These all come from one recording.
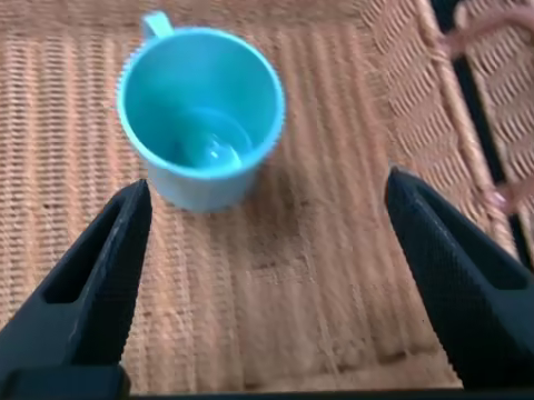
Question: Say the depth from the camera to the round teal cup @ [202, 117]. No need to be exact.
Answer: It's roughly 24 centimetres from the lens.

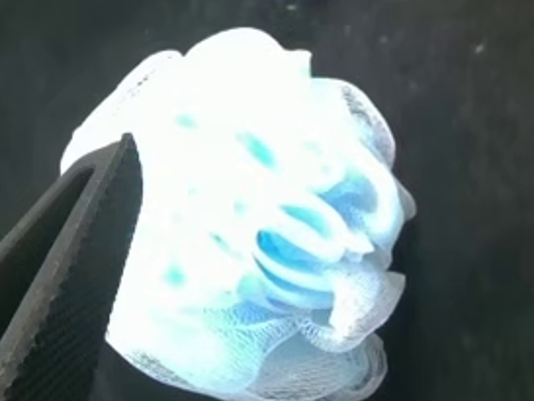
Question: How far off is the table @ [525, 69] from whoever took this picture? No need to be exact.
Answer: Roughly 29 centimetres.

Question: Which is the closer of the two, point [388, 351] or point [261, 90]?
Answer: Point [261, 90] is nearer the lens.

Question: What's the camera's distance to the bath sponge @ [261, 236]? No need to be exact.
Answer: The bath sponge @ [261, 236] sits about 20 centimetres away.

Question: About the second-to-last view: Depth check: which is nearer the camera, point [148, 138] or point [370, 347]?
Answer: It looks like point [148, 138] is nearer.

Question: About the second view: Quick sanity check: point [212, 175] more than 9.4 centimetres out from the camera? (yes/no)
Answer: yes

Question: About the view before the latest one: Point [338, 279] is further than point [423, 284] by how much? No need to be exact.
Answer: About 15 centimetres.

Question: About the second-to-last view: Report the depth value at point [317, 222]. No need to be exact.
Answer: Point [317, 222] sits about 27 centimetres away.

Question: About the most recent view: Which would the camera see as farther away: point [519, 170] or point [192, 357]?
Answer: Point [519, 170] sits farther back.

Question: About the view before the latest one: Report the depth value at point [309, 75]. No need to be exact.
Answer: Looks like 30 centimetres.

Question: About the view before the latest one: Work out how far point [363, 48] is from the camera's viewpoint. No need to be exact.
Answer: Looks like 31 centimetres.

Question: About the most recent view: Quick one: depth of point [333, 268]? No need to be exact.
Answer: Looks like 21 centimetres.

